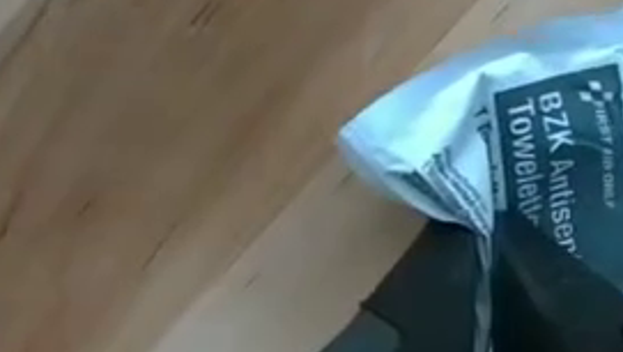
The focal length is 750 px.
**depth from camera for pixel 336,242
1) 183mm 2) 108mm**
2

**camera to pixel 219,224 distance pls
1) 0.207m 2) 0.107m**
2

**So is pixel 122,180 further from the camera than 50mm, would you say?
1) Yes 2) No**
1

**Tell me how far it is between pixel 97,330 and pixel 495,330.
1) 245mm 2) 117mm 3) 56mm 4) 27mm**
3

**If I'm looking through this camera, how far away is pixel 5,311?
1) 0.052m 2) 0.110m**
2

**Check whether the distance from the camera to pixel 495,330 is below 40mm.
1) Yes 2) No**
2

